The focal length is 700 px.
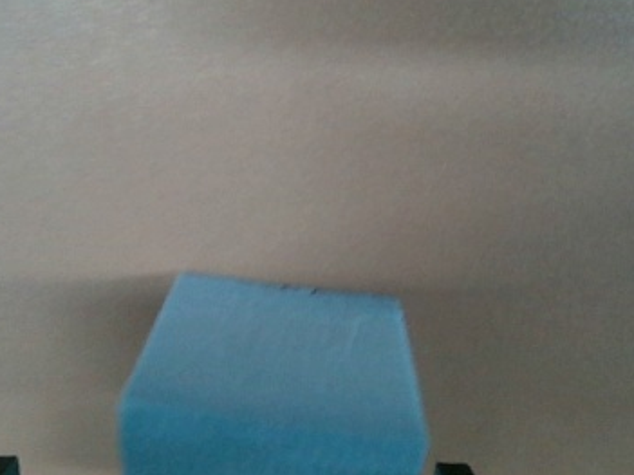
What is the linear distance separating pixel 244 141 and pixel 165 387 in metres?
0.06

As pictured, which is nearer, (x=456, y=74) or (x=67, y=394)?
(x=456, y=74)

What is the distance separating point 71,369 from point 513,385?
120 millimetres

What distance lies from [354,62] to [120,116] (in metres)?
0.06

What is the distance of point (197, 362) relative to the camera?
5.76 inches

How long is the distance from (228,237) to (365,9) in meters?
0.06

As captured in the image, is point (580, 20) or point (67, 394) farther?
point (67, 394)

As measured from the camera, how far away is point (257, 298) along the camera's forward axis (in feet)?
0.56

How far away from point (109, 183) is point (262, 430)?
7.6 centimetres

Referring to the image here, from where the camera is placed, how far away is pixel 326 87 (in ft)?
0.53

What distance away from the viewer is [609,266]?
0.18 meters

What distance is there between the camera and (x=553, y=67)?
0.529 feet

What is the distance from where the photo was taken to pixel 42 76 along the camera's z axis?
162 mm

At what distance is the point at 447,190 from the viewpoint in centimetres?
17.1

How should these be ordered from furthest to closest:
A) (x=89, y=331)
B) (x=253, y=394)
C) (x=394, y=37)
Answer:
(x=89, y=331), (x=394, y=37), (x=253, y=394)

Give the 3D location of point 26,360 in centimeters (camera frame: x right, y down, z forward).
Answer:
(-8.0, 3.4, 18.8)

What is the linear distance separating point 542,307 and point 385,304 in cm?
4.0

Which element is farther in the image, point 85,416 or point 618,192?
point 85,416

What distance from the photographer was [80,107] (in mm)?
164

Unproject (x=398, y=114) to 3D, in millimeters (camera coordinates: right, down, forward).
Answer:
(19, -29, 165)

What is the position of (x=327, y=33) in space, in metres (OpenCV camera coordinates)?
(0.002, -0.046, 0.159)

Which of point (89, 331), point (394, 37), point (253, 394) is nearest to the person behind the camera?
point (253, 394)

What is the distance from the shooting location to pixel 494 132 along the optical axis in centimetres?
16.6
